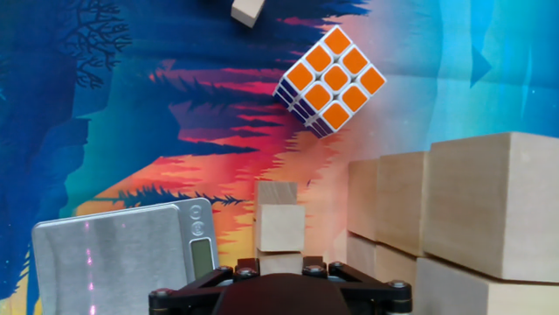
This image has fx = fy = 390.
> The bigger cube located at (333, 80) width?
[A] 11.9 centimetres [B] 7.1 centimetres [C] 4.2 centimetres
B
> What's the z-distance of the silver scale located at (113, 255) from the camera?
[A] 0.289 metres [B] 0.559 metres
A
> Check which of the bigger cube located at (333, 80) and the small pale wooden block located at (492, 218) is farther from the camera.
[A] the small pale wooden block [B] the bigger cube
B
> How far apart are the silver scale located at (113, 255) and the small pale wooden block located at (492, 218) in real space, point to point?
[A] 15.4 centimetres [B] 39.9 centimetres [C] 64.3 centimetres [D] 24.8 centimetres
D
